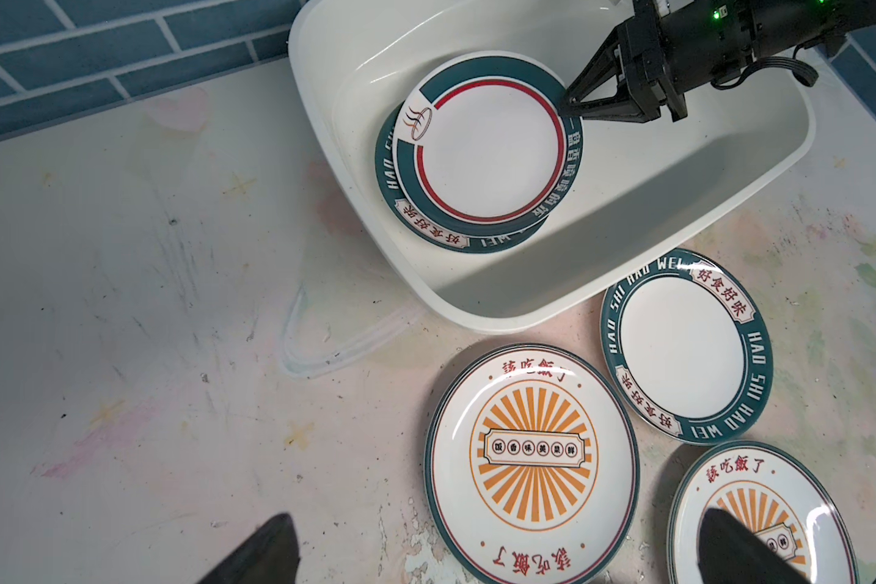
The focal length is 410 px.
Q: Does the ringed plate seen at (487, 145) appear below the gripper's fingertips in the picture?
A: no
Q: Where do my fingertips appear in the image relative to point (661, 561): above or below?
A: above
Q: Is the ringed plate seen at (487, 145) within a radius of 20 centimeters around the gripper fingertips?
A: no
